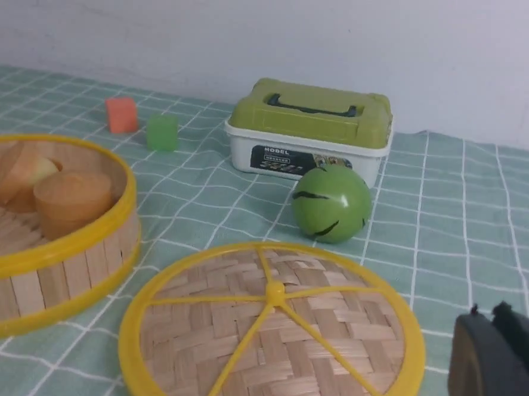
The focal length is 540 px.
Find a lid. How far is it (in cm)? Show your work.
Position in the image: (291, 109)
Edge pixels: (240, 100), (391, 124)
Span in the image = √((391 − 240)² + (124 − 100)²) = 153 px
Actual span ≈ 17.8 cm
Depth = focal length × actual span ÷ span in the image = 540 × 17.8 ÷ 153 = 62.8 cm
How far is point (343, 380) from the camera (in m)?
0.35
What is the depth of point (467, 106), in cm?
76.1
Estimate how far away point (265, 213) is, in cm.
57.1
